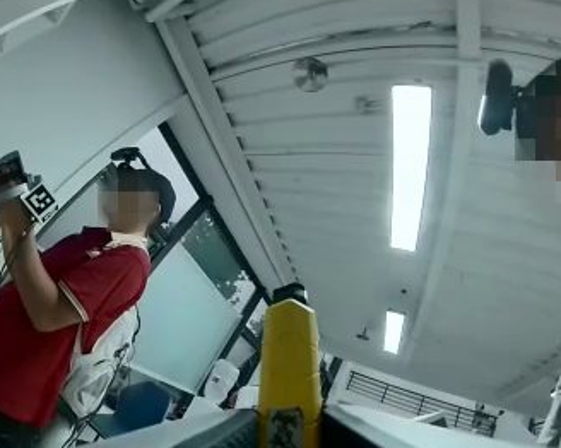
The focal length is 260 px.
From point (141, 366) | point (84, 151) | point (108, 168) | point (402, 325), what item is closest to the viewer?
point (84, 151)

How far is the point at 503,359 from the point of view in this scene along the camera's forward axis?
2.435m

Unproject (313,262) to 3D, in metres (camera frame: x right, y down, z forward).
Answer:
(0.419, 0.474, 3.195)

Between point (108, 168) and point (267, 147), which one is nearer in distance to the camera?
point (108, 168)

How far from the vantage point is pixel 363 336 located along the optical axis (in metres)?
3.211

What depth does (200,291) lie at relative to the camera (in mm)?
2747

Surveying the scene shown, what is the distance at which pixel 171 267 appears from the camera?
2407mm

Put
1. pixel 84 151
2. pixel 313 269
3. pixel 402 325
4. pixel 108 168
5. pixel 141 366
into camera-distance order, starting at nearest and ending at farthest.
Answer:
pixel 84 151, pixel 108 168, pixel 141 366, pixel 402 325, pixel 313 269

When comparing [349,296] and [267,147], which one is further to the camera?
[349,296]

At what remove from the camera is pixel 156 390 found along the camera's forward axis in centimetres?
162.4

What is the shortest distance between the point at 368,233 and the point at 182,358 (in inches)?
95.23

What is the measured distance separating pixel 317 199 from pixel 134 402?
2.355 metres

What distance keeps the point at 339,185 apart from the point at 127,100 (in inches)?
68.43

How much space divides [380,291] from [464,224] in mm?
1413

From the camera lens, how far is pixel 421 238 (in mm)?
2120

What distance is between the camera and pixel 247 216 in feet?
9.038

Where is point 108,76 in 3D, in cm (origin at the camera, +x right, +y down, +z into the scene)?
(-109.6, -101.2, 147.9)

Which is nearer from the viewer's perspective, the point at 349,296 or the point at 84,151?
the point at 84,151

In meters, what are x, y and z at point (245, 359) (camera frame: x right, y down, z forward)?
(-0.555, 2.040, 3.527)

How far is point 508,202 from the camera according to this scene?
1491 millimetres

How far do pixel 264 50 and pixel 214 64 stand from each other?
0.472 metres

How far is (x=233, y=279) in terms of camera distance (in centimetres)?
320.6

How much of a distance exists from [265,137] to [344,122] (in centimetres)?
72.1
